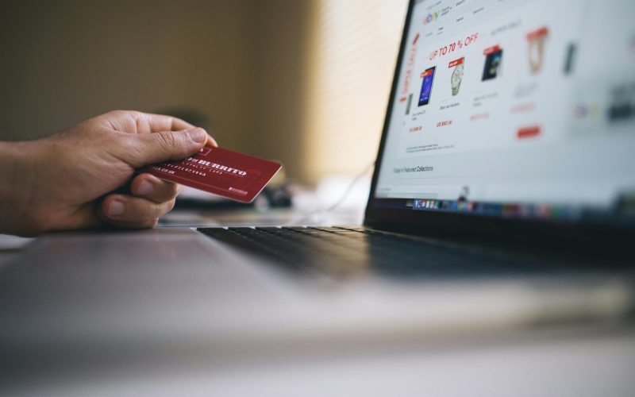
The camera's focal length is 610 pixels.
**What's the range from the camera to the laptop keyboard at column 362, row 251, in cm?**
The depth is 33.0 cm.

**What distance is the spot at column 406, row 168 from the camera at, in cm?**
46.1 cm.

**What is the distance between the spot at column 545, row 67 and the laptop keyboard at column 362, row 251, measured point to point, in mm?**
148 mm

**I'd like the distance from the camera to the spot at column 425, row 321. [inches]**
Approximately 9.2 in.

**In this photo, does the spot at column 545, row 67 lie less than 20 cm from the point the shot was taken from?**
No

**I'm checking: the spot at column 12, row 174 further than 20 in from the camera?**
No

